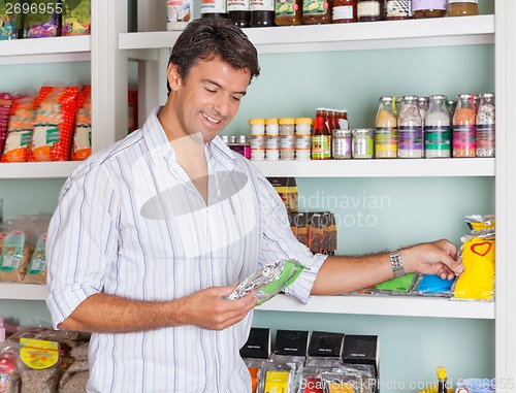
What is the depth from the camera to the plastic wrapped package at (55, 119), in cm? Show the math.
Edges: (59, 86), (48, 161)
True size across the line of sight ≈ 22.2 cm
Size in pixels = √((59 - 48)² + (161 - 86)²) = 76 px
Focal length ≈ 780 px
Depth = focal length × true size / size in pixels = 780 × 22.2 / 76 = 227.8 cm
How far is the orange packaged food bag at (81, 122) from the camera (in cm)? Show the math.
Edges: (82, 86), (82, 160)
True size across the line of sight ≈ 21.5 cm
Size in pixels = 160 - 86 = 74 px
Depth = focal length × true size / size in pixels = 780 × 21.5 / 74 = 226.6 cm
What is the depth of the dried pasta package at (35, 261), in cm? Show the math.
Edges: (42, 234), (40, 284)
True size across the line of sight ≈ 14.4 cm
Size in pixels = √((42 - 40)² + (284 - 234)²) = 50 px
Depth = focal length × true size / size in pixels = 780 × 14.4 / 50 = 224.6 cm
